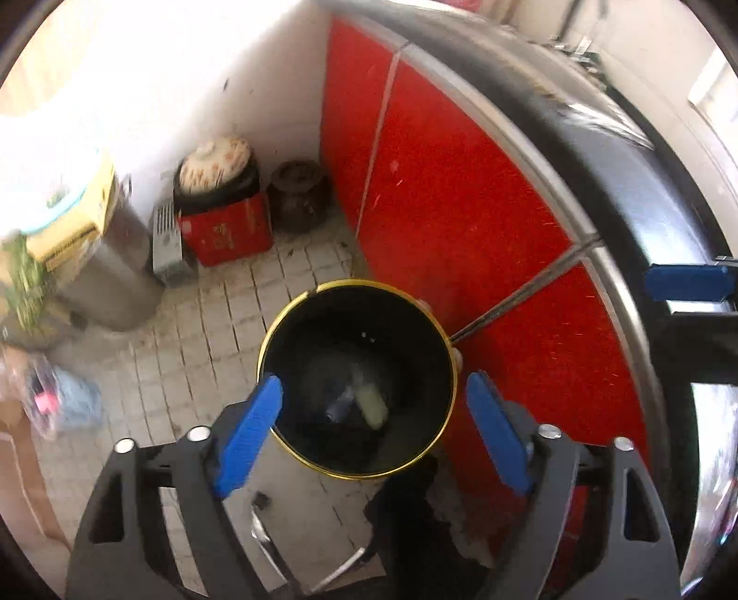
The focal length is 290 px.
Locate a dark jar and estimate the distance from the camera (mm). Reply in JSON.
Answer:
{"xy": [298, 193], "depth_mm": 823}

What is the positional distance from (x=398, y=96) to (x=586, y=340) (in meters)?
0.456

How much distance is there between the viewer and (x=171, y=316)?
0.768 metres

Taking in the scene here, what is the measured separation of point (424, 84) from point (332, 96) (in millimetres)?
480

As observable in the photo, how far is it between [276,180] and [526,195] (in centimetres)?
79.1

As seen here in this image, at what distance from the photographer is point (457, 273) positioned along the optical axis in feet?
1.401

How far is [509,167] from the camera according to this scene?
259 mm

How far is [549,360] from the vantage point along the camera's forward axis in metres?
0.285

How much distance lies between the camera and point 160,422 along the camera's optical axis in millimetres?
649

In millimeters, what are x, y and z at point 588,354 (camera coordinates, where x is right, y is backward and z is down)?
(224, -226, 54)

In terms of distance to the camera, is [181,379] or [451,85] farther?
[181,379]

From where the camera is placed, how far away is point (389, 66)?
0.377m

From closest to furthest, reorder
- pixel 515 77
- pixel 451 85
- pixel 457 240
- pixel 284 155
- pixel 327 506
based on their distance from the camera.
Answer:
pixel 515 77 < pixel 451 85 < pixel 457 240 < pixel 327 506 < pixel 284 155

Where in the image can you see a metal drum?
[105,277]

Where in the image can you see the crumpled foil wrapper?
[339, 402]

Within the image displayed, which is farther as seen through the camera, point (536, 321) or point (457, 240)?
point (457, 240)

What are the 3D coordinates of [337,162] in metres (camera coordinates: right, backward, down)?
(-0.097, -0.798, -0.419)

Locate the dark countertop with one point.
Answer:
(650,193)

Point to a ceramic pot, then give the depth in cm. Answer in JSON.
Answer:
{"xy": [216, 167], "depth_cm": 66.9}

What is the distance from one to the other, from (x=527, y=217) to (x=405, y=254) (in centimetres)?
32.5

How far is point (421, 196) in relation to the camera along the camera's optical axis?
0.452 metres

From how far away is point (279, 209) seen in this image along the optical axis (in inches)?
33.04
